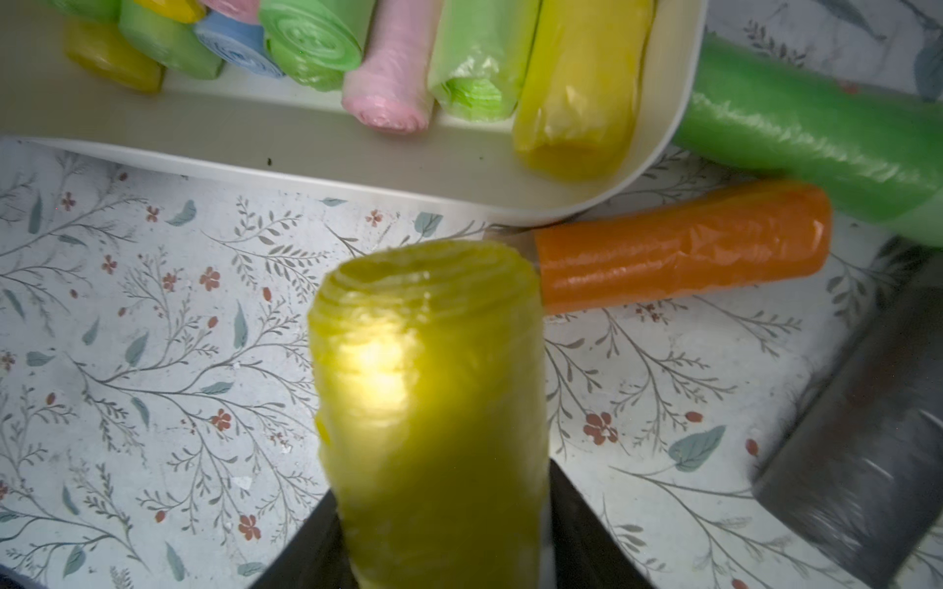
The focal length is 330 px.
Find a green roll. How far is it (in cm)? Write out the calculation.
Pixel: (486, 29)
Edges: (434, 44), (527, 65)
Size in the image = sqrt((527 - 434)^2 + (65 - 44)^2) = 95 px
True size: about 4.6 cm
Distance = focal length * true size / size in the image = 330 * 4.6 / 95 = 16.0 cm
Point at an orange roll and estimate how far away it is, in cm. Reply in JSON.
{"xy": [744, 236], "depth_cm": 13.9}
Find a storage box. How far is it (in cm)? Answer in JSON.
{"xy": [243, 127], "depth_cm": 23.1}
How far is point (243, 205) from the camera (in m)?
0.235
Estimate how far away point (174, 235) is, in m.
0.246
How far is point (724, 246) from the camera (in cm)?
14.1
